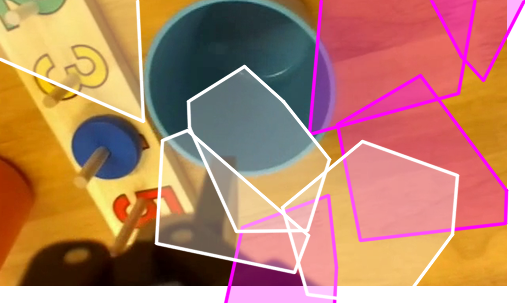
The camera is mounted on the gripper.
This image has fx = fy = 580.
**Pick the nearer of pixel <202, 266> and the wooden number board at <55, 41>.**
It looks like pixel <202, 266> is nearer.

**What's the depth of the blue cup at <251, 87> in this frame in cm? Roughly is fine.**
The depth is 31 cm.

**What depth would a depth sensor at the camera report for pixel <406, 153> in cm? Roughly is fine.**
Pixel <406, 153> sits about 33 cm away.

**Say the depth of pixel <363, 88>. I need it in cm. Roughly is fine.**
Its depth is about 31 cm.

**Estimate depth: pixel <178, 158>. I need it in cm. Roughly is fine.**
About 35 cm.

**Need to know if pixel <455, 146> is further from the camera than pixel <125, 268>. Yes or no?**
Yes.

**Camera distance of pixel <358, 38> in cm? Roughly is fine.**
Its depth is about 30 cm.

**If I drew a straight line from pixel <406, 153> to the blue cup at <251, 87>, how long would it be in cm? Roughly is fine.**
Around 10 cm.

